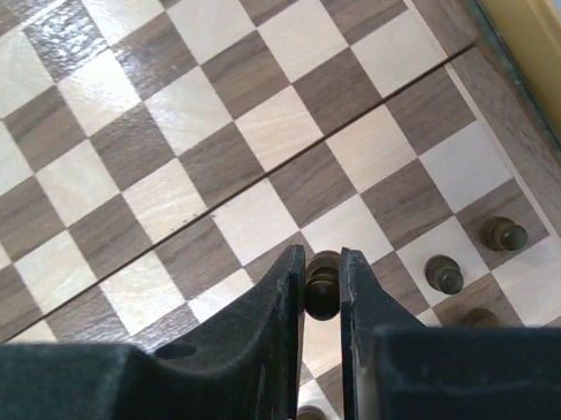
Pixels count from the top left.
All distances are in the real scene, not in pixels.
> Measure the straight-line distance from the spot at (x=479, y=22) to the spot at (x=343, y=42).
Roughly 0.072 metres.
> Looking at this photo, what's the depth of the spot at (x=343, y=42)?
Roughly 0.219 metres.
> i need the depth for the spot at (x=407, y=71)
Roughly 0.214 metres.
> If you measured straight from the spot at (x=184, y=230) to the spot at (x=55, y=221) with a ruler, what would you get?
Roughly 0.061 metres.
> Give me the depth of the spot at (x=479, y=22).
Roughly 0.231 metres.
> Measure the spot at (x=130, y=1) to the spot at (x=407, y=71), straight line.
Roughly 0.130 metres.
> What distance is the spot at (x=55, y=221) from the camera at?
Roughly 0.244 metres.
